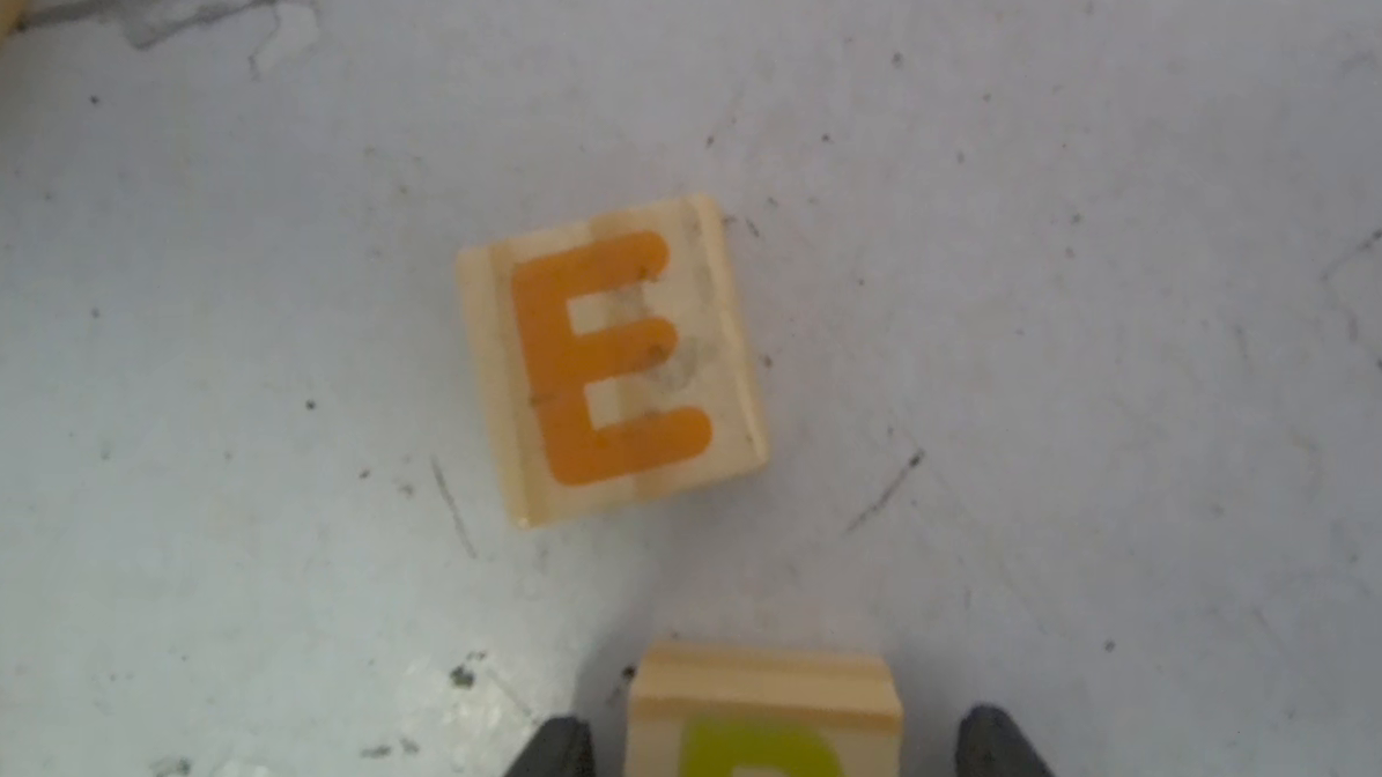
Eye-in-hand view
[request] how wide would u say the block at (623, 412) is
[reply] Width-wise, the block at (623, 412) comes in at 29mm.
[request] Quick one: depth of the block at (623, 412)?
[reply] The camera's distance to the block at (623, 412) comes out to 85mm.
